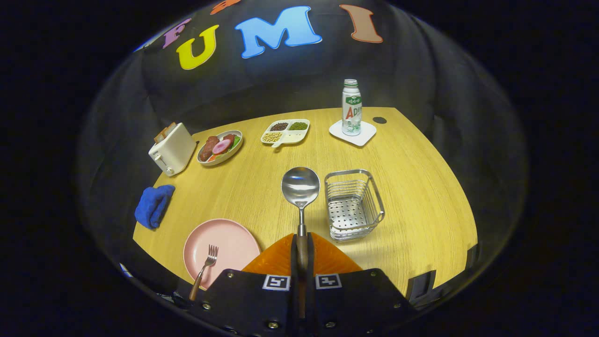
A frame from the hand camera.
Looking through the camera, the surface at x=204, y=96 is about 22.3 inches away.
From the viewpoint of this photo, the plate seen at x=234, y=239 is 9.6 inches away.
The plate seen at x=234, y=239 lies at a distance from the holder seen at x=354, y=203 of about 9.3 inches.
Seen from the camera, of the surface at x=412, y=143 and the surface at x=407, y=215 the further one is the surface at x=412, y=143.
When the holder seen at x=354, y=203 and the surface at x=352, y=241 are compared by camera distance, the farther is the holder seen at x=354, y=203.
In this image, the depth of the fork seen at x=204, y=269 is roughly 7.4 inches.
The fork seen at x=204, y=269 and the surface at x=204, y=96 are 32.7 inches apart.
